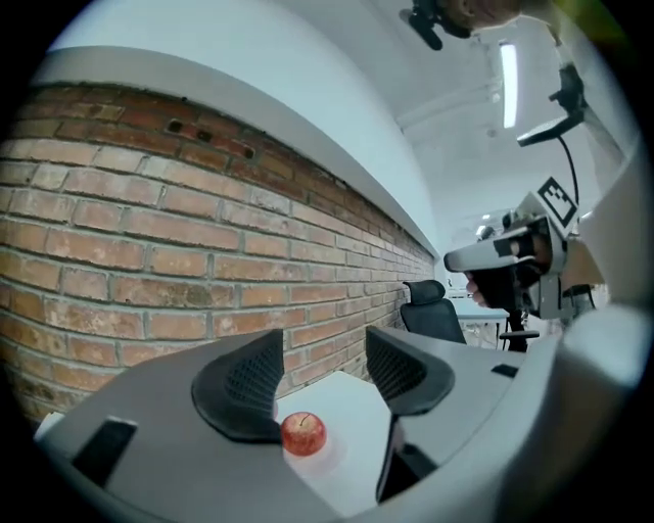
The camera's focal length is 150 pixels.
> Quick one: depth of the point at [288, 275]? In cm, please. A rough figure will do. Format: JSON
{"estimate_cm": 37}
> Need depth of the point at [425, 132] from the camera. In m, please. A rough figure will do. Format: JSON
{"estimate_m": 1.64}
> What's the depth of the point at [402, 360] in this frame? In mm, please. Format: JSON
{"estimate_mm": 59}
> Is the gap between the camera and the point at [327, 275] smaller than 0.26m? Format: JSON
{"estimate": false}
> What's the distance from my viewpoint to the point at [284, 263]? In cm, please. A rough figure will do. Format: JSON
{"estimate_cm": 37}
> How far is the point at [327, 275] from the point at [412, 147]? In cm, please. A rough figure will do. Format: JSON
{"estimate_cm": 261}
